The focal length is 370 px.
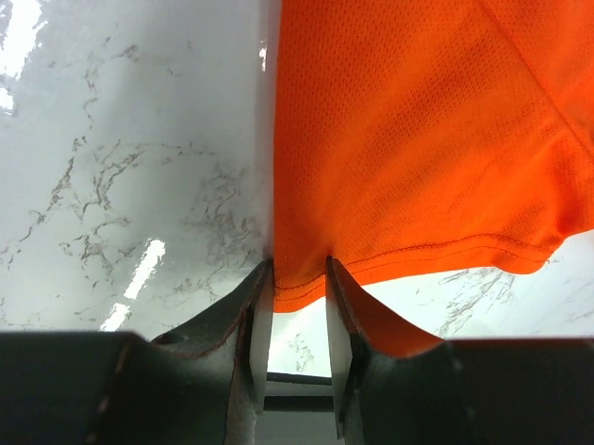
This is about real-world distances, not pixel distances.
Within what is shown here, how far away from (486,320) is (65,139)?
257mm

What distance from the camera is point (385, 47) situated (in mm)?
105

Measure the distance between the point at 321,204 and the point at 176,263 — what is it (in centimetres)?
5.7

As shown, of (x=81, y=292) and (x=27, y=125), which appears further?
(x=81, y=292)

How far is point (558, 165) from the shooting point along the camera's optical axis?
0.535 feet

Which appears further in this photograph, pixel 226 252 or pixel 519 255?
pixel 519 255

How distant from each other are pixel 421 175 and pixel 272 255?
6.6 cm

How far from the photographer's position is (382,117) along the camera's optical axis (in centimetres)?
12.2

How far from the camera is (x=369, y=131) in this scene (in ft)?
0.405

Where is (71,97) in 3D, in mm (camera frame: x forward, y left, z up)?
(92, 57, 31)

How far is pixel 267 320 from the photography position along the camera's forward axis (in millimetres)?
126

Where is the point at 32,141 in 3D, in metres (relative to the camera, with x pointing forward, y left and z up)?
(0.096, 0.069, 0.021)

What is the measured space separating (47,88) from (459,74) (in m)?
0.119

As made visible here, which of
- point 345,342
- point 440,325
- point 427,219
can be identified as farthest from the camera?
point 440,325

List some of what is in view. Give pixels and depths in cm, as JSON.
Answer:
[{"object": "orange shirt", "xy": [419, 136], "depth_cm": 13.0}]

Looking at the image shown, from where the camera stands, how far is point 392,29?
4.04 inches

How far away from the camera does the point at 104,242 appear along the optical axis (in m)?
0.121

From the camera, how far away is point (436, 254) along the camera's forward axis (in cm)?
17.7
